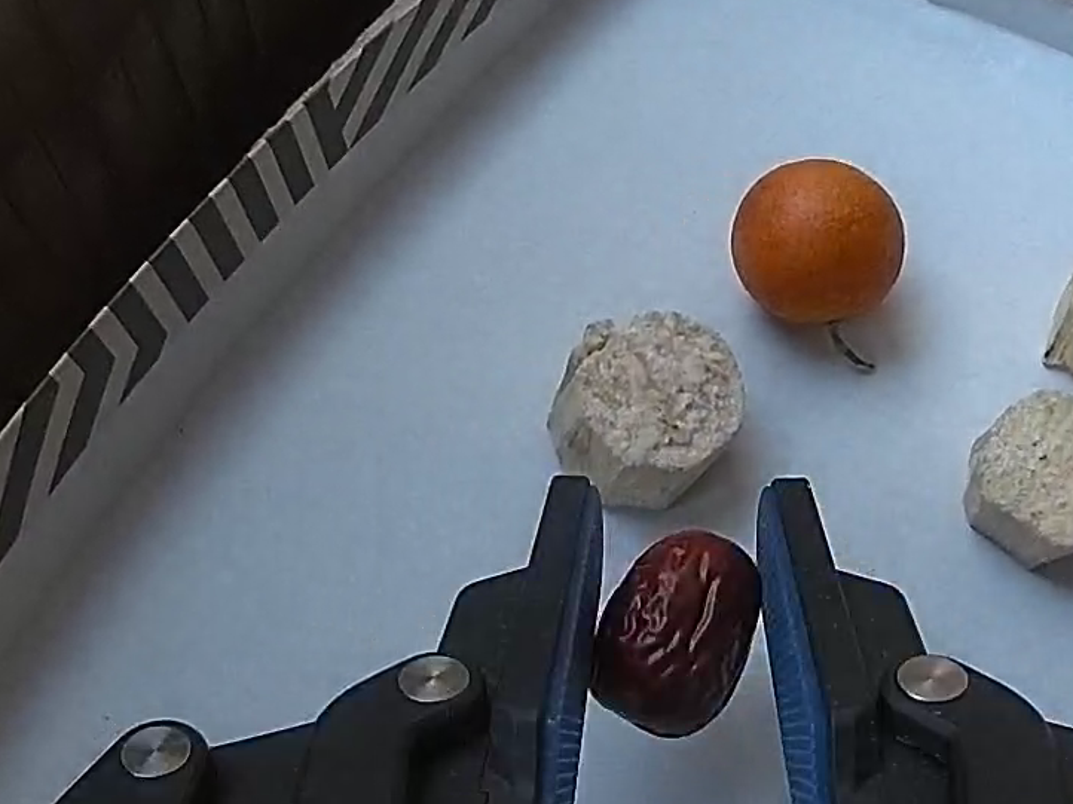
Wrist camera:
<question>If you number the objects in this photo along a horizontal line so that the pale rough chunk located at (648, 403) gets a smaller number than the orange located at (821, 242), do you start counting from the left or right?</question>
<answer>left</answer>
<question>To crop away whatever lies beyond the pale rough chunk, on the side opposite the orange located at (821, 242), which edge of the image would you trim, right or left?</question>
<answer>left</answer>
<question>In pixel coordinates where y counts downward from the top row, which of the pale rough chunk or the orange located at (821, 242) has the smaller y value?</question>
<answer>the orange</answer>
